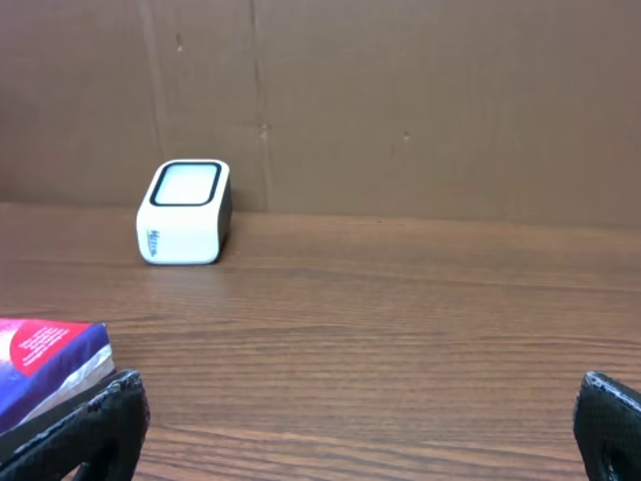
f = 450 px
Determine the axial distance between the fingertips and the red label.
Roughly 17.1 cm.

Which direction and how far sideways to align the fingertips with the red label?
Maybe 21.6 cm to the left.

